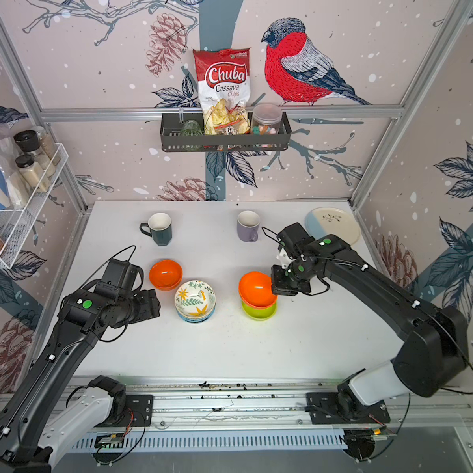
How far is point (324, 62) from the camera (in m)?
0.861
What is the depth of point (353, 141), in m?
1.080
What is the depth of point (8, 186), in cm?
68.9
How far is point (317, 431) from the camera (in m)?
0.719
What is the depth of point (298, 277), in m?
0.683
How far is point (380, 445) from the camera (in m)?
0.699
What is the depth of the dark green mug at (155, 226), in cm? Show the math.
Real span ≈ 10.6 cm
Opposite edges: (155, 212), (155, 241)
Span in the image = 241 − 212 = 29 px
Focal length ≈ 290 px
Distance from the camera = focal length × real span ÷ span in the image = 290 × 10.6 ÷ 29 = 106.0 cm
